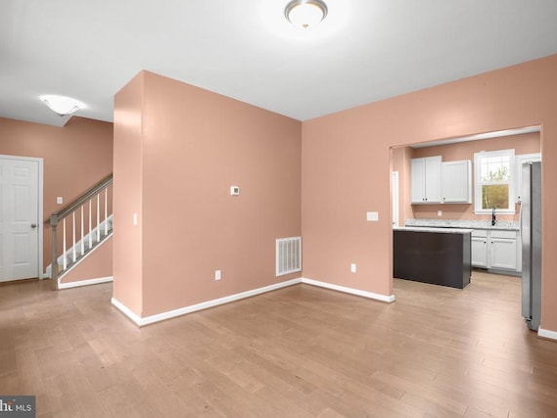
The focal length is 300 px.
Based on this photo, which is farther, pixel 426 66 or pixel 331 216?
pixel 331 216

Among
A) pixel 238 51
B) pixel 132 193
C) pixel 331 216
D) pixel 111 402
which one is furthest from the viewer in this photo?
pixel 331 216

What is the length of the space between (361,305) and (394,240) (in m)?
1.89

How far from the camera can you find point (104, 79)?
348 cm

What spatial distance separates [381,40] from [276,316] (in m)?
3.04

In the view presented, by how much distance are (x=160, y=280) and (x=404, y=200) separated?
215 inches

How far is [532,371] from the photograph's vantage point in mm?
2292

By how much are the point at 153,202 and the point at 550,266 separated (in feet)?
13.4

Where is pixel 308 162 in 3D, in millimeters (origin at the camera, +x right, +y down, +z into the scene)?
(513, -776, 5027)

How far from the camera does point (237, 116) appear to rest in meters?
4.13

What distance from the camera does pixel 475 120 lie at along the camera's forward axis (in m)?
3.29

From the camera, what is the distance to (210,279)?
382 cm

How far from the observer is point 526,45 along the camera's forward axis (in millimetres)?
2684

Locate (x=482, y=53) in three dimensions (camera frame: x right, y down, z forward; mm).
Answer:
(1948, -1489, 2835)

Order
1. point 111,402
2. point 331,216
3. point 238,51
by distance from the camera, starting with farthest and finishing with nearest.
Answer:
point 331,216 > point 238,51 > point 111,402

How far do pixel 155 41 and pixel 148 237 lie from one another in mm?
1929

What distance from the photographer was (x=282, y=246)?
15.7 ft

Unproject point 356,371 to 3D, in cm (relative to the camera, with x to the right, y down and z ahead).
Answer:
(61, 127, 232)

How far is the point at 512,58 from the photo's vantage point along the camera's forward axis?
2.92 m

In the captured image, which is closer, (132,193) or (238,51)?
(238,51)

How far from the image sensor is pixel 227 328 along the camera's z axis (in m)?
3.16

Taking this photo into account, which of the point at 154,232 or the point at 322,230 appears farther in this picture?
the point at 322,230

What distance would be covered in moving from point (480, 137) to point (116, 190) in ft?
21.9
